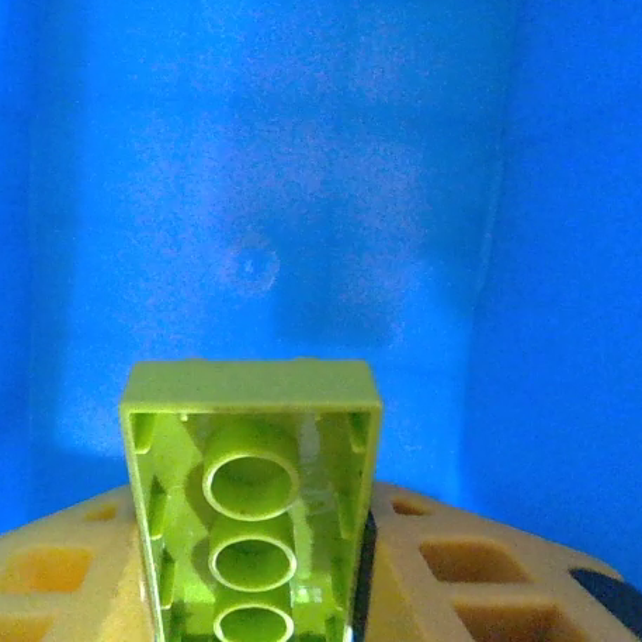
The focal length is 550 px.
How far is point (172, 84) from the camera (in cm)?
14.5
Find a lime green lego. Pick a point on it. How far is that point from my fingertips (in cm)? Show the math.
Where the fingertips would meet: pixel (255, 514), depth: about 9.3 cm
Lime green lego: pixel (250, 453), depth: about 6.9 cm
Forward = object depth - fingertip depth = 6.9 - 9.3 = -2.4 cm
Right of the fingertips: about -0.1 cm
Down from the fingertips: about -1.7 cm
Straight-line distance = sqrt(forward^2 + right^2 + down^2) = sqrt((-2.4)^2 + (-0.1)^2 + (-1.7)^2) = 2.9 cm
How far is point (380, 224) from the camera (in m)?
0.145
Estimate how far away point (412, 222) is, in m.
0.144
